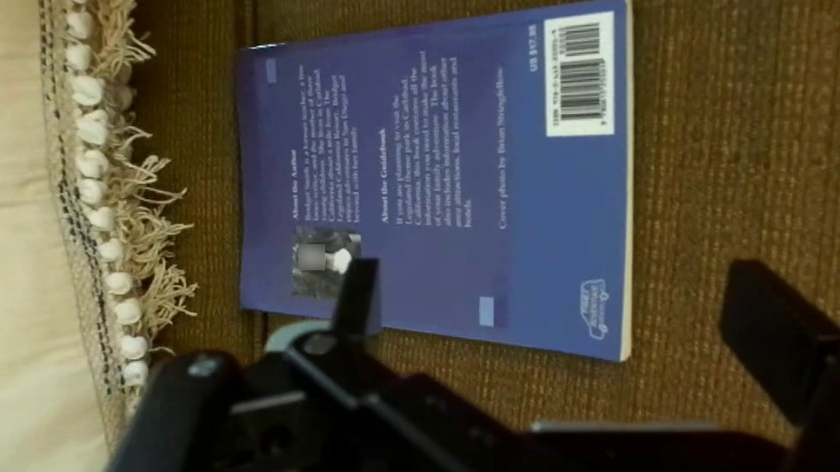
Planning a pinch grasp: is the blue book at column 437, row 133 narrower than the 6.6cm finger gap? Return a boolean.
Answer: false
